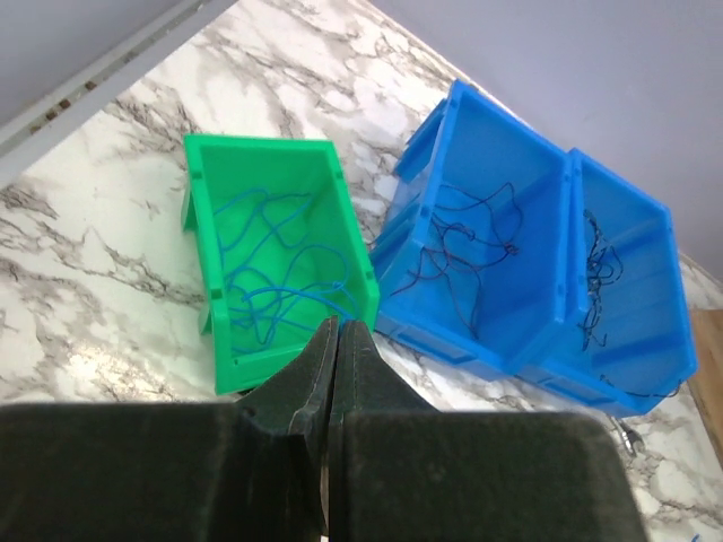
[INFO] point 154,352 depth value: 32.4 cm.
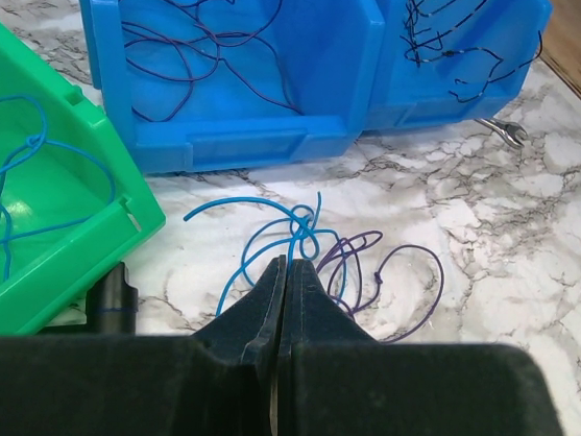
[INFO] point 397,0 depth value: 23.8 cm.
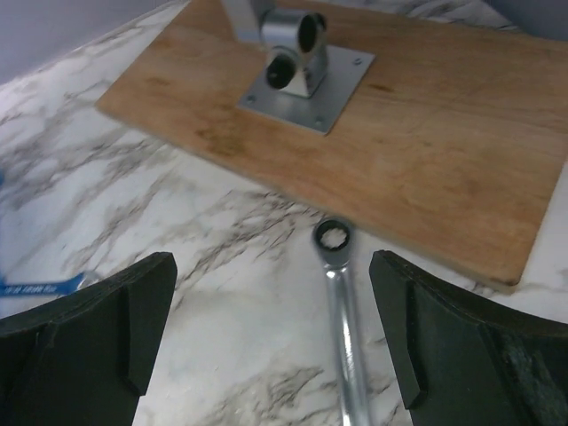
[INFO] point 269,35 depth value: 27.9 cm.
